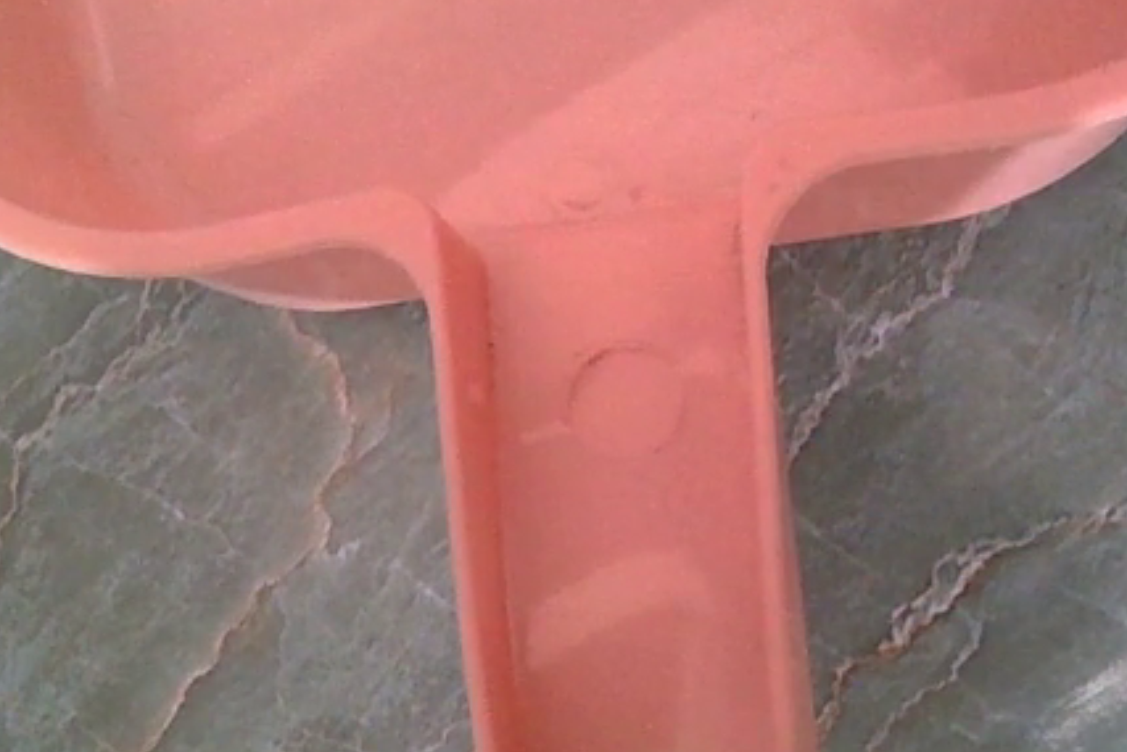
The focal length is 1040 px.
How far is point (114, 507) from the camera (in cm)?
13.4
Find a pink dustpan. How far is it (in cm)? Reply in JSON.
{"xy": [547, 109], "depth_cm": 11.7}
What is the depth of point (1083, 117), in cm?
7.4
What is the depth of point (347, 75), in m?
0.12
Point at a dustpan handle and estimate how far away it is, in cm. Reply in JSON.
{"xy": [629, 597], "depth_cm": 8.3}
